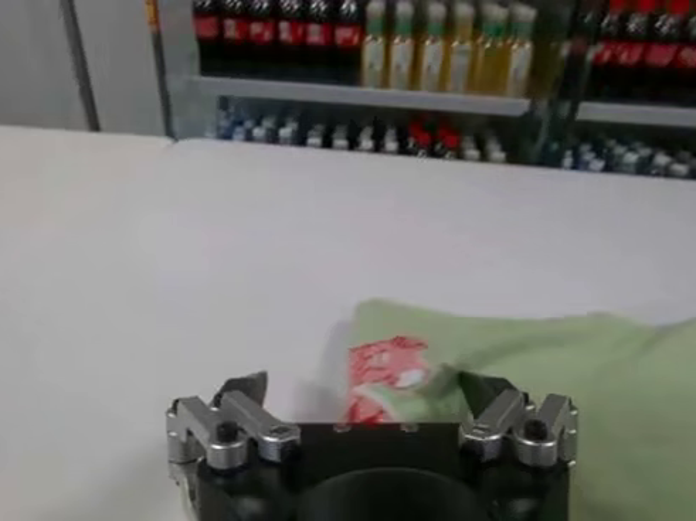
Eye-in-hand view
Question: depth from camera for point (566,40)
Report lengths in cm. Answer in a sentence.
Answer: Relative to the camera, point (566,40) sits at a depth of 105.7 centimetres.

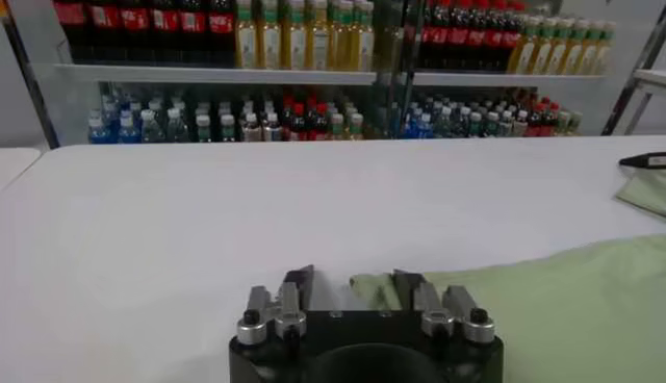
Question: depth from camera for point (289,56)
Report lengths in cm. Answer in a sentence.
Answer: Relative to the camera, point (289,56) sits at a depth of 104.3 centimetres.

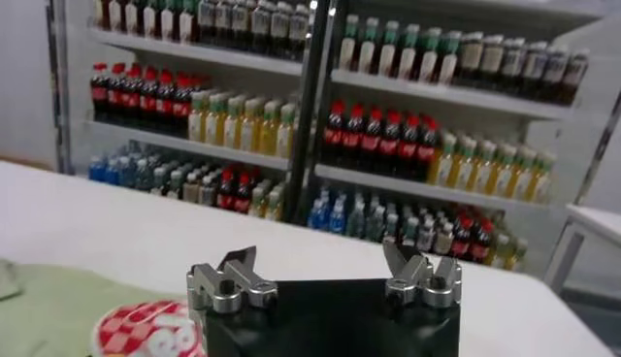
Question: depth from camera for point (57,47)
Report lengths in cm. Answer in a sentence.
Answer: Relative to the camera, point (57,47) sits at a depth of 119.5 centimetres.

